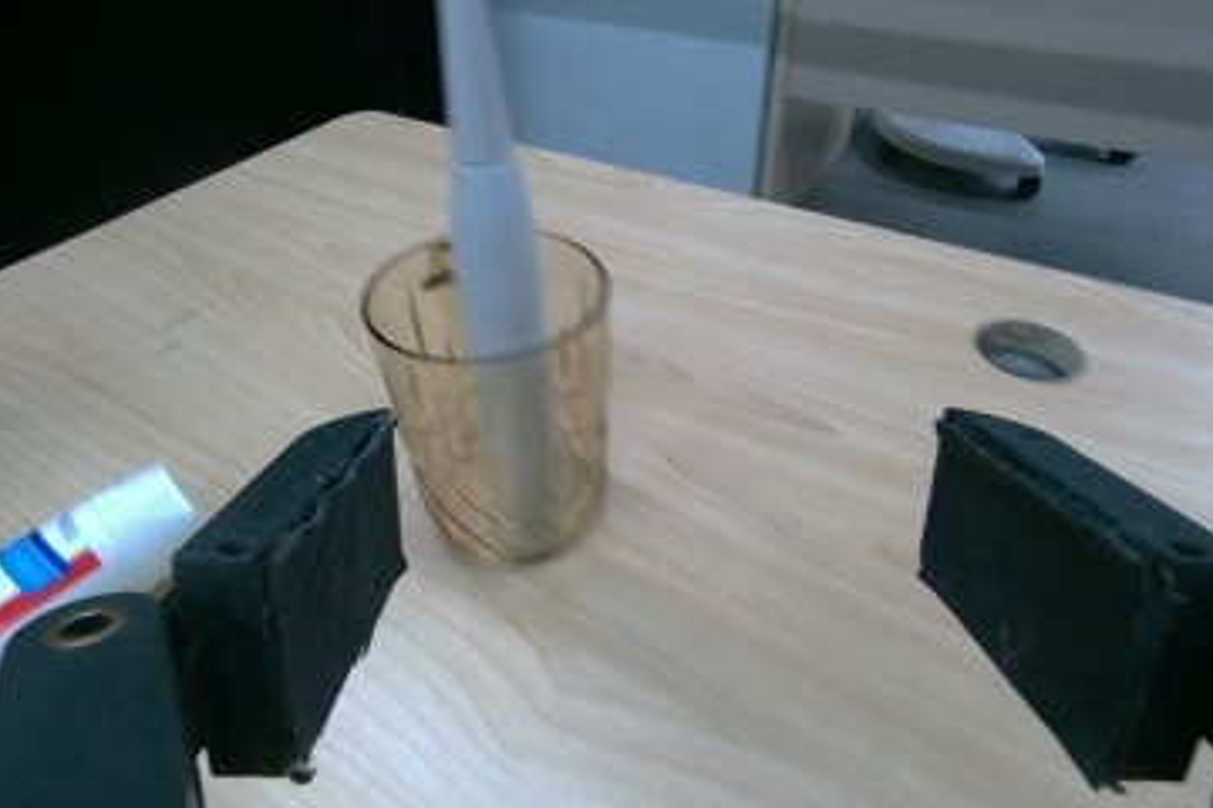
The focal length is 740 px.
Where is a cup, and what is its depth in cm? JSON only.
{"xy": [513, 506], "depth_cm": 25.1}
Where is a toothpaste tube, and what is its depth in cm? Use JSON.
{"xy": [102, 547], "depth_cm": 24.5}
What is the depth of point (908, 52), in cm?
118.9
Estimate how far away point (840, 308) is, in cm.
38.8
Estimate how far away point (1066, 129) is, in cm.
113.9
